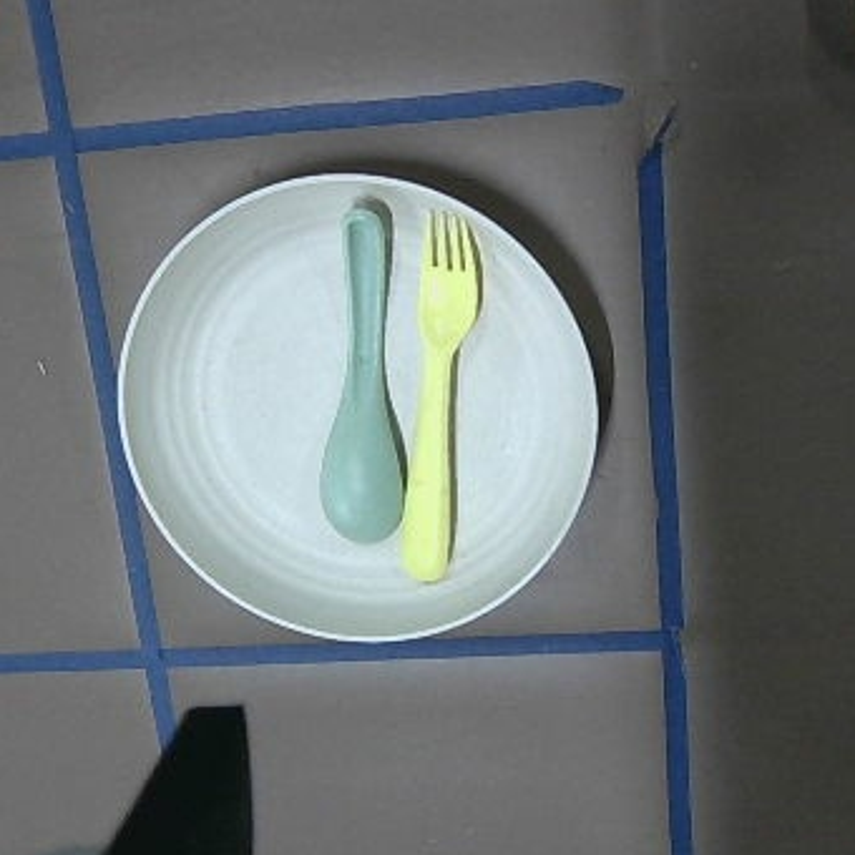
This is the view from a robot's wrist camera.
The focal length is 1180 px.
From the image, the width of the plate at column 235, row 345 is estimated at 20.1 cm.
